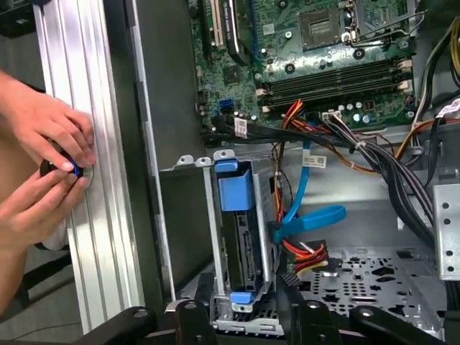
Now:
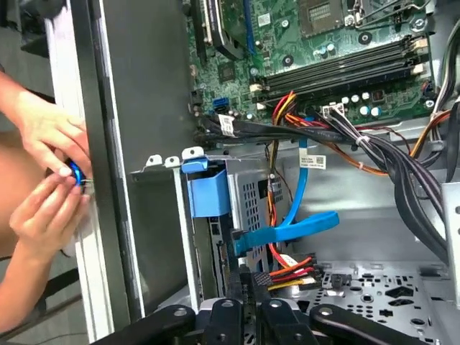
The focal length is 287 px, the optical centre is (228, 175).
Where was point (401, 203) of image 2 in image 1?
[394, 199]
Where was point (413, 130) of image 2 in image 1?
[396, 135]
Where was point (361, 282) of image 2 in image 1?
[351, 264]
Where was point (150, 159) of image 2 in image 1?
[181, 159]
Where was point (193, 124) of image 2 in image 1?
[199, 123]
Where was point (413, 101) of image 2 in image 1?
[397, 111]
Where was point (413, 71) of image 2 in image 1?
[399, 87]
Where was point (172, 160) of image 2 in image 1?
[203, 160]
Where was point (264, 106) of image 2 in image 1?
[268, 110]
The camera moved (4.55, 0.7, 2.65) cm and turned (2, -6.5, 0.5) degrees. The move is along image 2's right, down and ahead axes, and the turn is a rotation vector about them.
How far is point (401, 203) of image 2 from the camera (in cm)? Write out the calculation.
Same point in image 1: (394, 199)
Lens distortion: small
Without the rotation = (394, 199) rotated by (-2, 6.5, -0.5) degrees = (442, 210)
Shift in x = 442 − 401 = 41 px
Pixels from centre = 442 − 228 = 214 px
Depth = (focal length × move right − pixels from centre × move ahead) / shift = (287 × 4.55 − 214 × 2.65) / 41 = (1305.85 − 567.1) / 41 = 738.75 / 41 = 18.0 cm
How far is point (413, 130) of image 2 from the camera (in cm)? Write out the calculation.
Same point in image 1: (396, 135)
Lens distortion: small
Without the rotation = (396, 135) rotated by (-2, 6.5, -0.5) degrees = (442, 141)
Shift in x = 442 − 413 = 29 px
Pixels from centre = 442 − 228 = 214 px
Depth = (focal length × move right − pixels from centre × move ahead) / shift = (287 × 4.55 − 214 × 2.65) / 29 = (1305.85 − 567.1) / 29 = 738.75 / 29 = 25.5 cm
